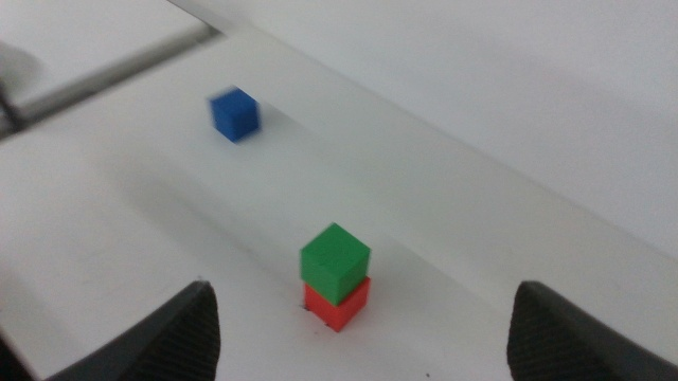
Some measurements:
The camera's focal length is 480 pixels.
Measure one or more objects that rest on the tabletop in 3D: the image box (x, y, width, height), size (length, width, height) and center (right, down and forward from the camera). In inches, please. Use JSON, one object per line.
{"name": "red cube", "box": [304, 277, 67, 55], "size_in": [2.6, 1.3, 2.1], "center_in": [-0.1, 4.9, 20.0]}
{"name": "blue cube", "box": [210, 88, 50, 55], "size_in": [1.9, 1.8, 2.1], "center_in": [-5.8, -4.2, 27.1]}

